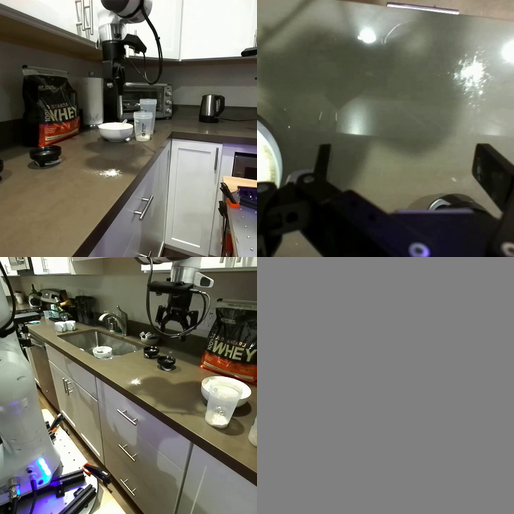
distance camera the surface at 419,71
37.3 cm
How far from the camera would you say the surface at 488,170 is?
15.1 cm
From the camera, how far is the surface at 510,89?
40.3 cm
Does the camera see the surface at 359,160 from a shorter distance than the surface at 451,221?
no
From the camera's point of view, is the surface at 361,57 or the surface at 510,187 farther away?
the surface at 361,57
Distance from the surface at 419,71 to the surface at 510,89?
13.8 cm
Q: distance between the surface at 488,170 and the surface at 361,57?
25.2 cm
